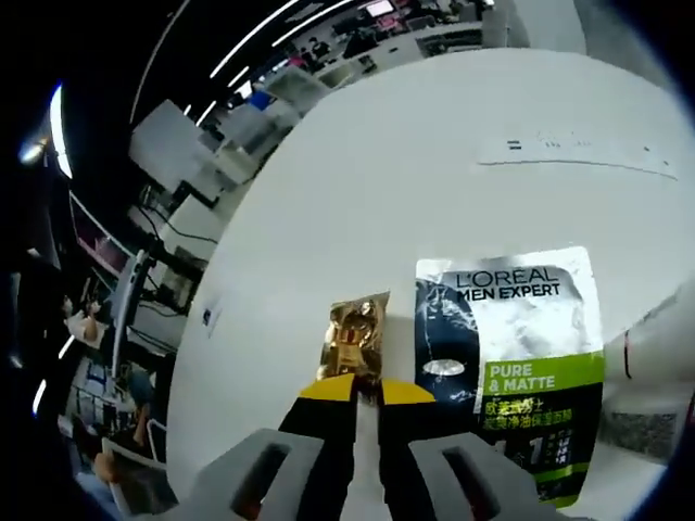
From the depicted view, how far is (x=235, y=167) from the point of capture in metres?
2.579

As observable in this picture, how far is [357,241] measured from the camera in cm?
19.7

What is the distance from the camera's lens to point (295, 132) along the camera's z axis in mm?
502

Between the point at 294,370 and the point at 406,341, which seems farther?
the point at 294,370

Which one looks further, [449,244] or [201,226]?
[201,226]

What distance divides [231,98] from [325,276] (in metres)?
5.172

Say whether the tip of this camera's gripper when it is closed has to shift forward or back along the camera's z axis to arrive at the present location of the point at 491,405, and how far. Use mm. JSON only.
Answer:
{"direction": "back", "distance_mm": 38}

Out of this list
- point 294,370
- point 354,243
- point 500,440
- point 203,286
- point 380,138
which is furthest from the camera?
point 203,286

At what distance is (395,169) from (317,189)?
0.355ft

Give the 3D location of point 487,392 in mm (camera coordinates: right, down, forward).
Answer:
(64, 62, 94)

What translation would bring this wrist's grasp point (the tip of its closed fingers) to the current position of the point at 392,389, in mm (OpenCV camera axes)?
(2, -4, -36)

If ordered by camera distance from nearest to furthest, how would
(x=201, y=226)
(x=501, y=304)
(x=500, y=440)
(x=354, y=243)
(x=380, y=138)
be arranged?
(x=500, y=440)
(x=501, y=304)
(x=354, y=243)
(x=380, y=138)
(x=201, y=226)

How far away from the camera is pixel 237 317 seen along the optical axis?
0.237 metres

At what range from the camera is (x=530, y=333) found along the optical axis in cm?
9.7

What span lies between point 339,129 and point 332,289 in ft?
1.070

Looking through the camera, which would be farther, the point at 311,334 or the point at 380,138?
the point at 380,138

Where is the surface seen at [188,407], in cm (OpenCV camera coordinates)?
(-25.2, 19.6, 21.6)

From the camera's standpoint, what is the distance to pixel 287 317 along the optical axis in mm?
197

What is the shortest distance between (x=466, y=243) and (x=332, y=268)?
11.1 cm

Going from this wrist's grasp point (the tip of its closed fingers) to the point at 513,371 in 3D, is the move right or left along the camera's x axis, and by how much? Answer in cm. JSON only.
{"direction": "right", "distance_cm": 6.7}

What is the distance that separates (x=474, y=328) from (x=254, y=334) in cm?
19.8

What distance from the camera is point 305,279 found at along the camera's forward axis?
0.681 feet

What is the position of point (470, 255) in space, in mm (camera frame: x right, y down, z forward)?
(72, -11, 142)

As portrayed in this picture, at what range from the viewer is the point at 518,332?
0.101 meters

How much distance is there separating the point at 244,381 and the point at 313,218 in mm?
189

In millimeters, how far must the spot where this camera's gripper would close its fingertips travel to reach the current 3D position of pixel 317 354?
58

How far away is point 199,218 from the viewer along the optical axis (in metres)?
1.444
